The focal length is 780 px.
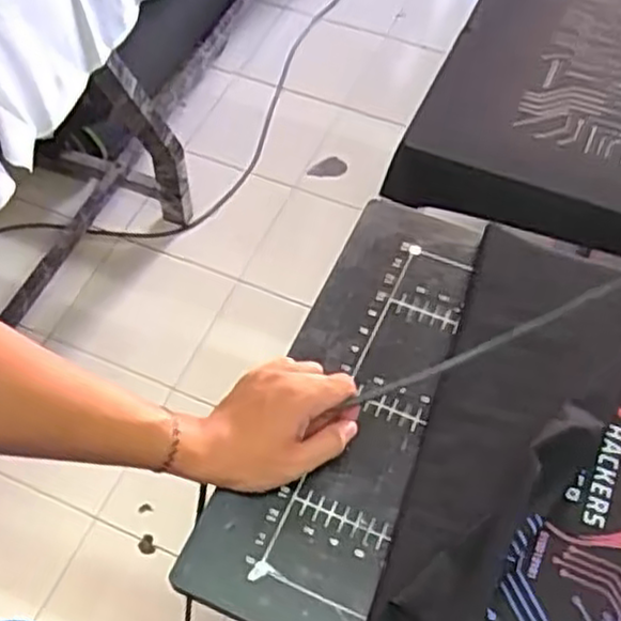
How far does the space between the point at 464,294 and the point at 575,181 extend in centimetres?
18.1

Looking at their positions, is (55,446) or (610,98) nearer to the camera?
(55,446)

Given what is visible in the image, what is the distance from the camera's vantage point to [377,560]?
1.817 ft

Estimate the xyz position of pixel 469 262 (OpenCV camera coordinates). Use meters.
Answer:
(0.141, -0.040, 0.715)

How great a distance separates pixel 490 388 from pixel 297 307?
123.4 cm

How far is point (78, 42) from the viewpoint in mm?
1189

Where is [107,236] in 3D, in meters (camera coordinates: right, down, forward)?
(-0.527, -0.184, 2.011)

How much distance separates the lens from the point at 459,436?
602 millimetres

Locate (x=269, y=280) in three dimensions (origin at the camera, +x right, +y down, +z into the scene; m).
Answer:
(-0.103, -0.067, 1.920)

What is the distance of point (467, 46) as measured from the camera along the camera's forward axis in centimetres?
92.0

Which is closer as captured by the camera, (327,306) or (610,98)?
(327,306)

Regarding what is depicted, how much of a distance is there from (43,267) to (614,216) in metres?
1.337

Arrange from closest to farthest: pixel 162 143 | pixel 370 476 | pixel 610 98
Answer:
pixel 370 476 < pixel 610 98 < pixel 162 143

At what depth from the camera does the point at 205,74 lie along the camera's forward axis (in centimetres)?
236.0

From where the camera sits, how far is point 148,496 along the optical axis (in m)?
1.501

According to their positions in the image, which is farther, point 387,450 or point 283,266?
point 283,266

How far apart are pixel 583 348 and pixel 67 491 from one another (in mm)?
1180

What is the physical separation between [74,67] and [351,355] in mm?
773

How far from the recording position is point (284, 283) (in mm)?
1897

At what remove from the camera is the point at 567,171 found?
2.598 ft

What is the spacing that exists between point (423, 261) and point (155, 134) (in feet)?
4.137

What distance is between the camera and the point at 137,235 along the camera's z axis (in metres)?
1.989

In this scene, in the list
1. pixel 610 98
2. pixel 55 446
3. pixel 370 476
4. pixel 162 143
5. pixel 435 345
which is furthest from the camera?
pixel 162 143
